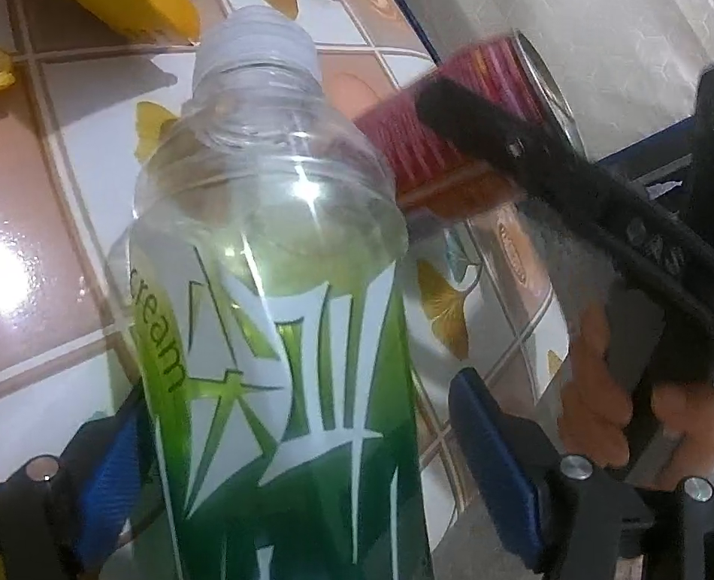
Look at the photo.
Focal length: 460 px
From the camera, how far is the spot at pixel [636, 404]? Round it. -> 0.17 m or so.
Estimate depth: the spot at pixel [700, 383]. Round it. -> I'd estimate 0.15 m.
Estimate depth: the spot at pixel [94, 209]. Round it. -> I'd say 0.18 m.
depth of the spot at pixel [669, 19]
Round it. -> That's 0.99 m.
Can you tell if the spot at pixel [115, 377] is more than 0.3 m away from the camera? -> No.
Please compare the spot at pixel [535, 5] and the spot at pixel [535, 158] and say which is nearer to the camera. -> Going with the spot at pixel [535, 158].
